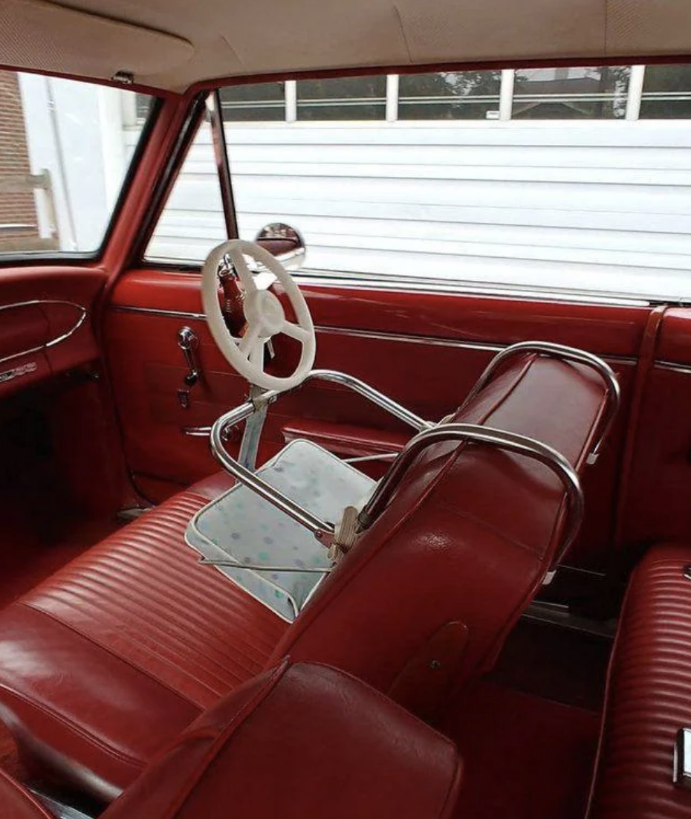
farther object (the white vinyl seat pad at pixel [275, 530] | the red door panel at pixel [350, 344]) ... red door panel
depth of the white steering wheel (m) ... 1.52
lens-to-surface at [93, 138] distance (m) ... 1.96
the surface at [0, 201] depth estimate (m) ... 1.85
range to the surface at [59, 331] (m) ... 1.94
